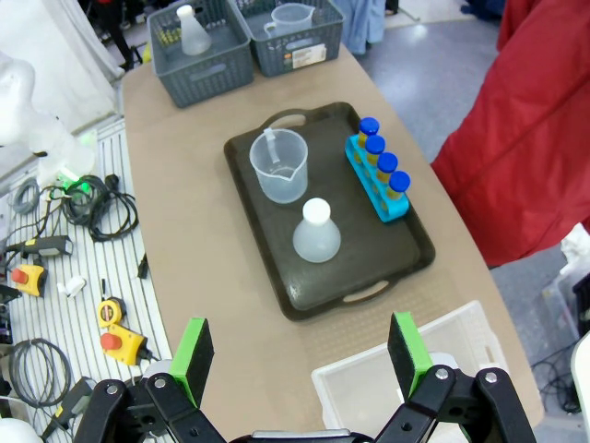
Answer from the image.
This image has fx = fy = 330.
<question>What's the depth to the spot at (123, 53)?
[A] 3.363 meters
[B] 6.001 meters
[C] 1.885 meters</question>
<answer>[C]</answer>
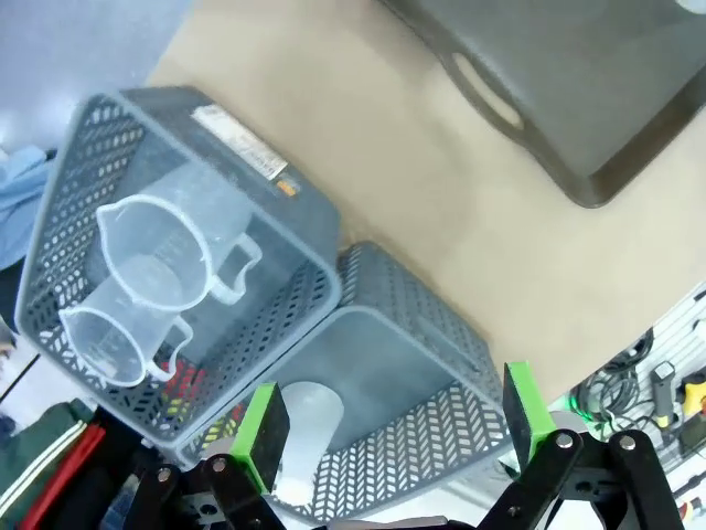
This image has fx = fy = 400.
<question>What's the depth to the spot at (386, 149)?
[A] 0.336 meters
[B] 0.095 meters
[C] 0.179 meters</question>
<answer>[A]</answer>
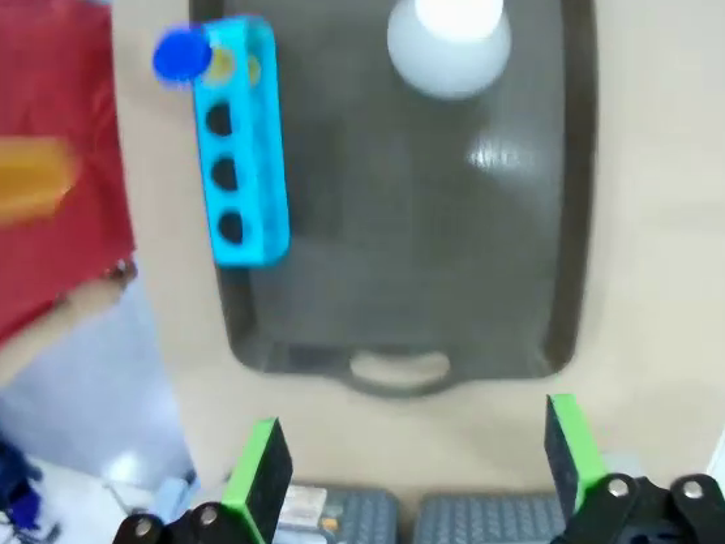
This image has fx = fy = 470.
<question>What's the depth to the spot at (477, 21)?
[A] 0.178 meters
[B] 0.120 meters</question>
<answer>[A]</answer>
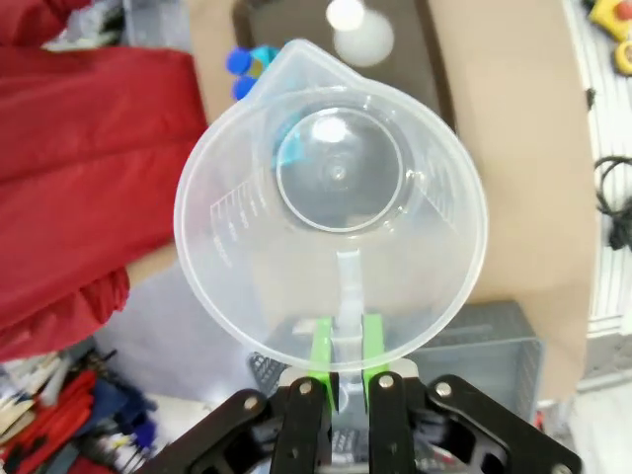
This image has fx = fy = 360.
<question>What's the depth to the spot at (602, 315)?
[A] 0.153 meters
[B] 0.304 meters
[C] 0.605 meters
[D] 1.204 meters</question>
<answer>[C]</answer>
